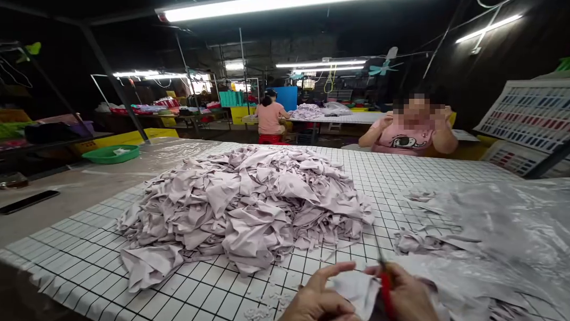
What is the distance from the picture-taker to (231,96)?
4995 millimetres

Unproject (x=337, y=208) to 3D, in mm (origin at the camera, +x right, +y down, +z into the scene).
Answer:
(165, 202, 534)

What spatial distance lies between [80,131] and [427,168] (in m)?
3.131

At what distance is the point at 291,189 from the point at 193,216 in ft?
1.006

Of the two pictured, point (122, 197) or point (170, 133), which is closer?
point (122, 197)

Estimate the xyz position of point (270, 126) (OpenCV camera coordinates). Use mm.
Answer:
(-205, -623, 2291)

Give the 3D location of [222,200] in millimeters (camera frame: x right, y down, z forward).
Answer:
(-185, 156, 478)

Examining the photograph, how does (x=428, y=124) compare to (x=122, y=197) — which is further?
(x=428, y=124)

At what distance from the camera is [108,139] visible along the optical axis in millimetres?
1726

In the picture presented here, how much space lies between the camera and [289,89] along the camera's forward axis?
2932mm

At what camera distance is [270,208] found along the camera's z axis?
476 millimetres

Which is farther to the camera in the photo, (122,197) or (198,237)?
(122,197)

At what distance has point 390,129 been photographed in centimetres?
122.5

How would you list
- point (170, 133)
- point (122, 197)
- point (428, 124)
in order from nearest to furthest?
point (122, 197) → point (428, 124) → point (170, 133)

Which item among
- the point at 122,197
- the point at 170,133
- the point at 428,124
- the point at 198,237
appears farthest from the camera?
the point at 170,133

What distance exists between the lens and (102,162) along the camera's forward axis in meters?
0.993

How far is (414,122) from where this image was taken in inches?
43.91

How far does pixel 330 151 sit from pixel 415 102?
62.7cm

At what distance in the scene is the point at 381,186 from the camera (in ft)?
2.724

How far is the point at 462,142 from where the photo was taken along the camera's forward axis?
1.770m

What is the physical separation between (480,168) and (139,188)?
186.6 centimetres

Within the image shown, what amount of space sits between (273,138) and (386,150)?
4.892 ft

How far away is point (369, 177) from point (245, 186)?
27.02 inches
